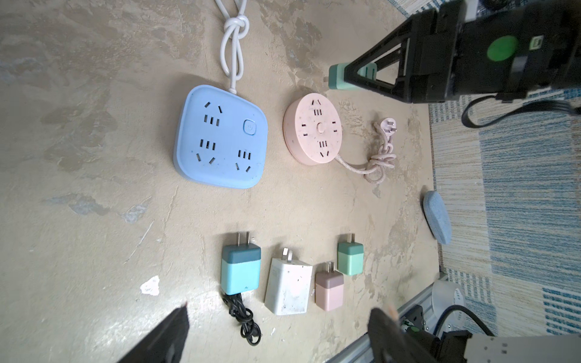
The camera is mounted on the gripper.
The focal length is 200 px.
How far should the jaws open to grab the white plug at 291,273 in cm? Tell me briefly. Looks like 6.0 cm.
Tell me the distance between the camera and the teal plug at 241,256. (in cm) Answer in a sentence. The depth is 23.0 cm.
